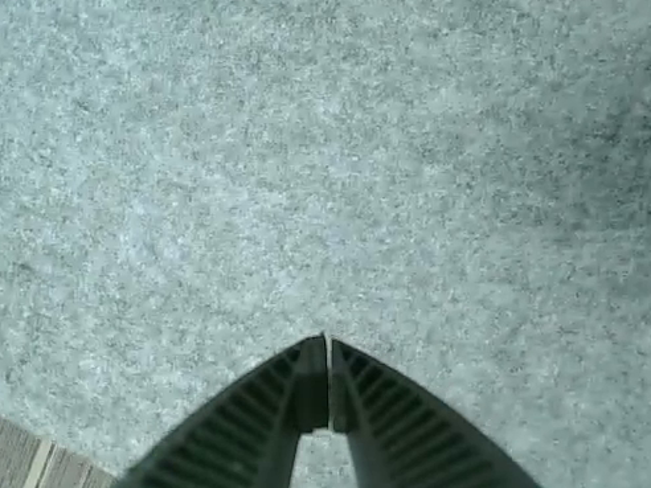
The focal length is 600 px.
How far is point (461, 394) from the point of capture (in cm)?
25.1

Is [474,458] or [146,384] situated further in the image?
[146,384]

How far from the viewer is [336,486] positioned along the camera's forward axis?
0.891ft

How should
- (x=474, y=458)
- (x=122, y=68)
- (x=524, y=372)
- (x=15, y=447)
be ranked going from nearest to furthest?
1. (x=474, y=458)
2. (x=524, y=372)
3. (x=122, y=68)
4. (x=15, y=447)

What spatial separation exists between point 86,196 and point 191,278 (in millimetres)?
61

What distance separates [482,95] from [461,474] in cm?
17.8

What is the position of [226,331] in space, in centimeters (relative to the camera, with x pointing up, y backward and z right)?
(-4.0, -27.3, -4.5)

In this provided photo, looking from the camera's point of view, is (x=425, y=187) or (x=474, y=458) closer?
(x=474, y=458)

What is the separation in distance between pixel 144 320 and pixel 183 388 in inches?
1.42

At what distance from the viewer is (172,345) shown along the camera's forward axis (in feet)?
0.921

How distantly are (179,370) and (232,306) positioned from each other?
0.042m

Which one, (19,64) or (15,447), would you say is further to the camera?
(15,447)

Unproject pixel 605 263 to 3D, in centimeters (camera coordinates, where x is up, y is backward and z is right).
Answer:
(-0.8, -23.1, 11.1)

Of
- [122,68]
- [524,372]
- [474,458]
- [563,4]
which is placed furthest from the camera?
[122,68]

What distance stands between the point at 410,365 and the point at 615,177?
113 mm

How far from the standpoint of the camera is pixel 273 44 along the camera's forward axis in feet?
0.824

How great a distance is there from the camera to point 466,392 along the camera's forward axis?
251 millimetres

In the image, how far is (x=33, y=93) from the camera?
28.0 cm

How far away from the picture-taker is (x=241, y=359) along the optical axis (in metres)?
0.273

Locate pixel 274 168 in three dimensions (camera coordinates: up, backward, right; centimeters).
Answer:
(3.2, -25.8, -2.2)

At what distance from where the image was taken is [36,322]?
0.294 metres

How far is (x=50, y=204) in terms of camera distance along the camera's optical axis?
28.5cm
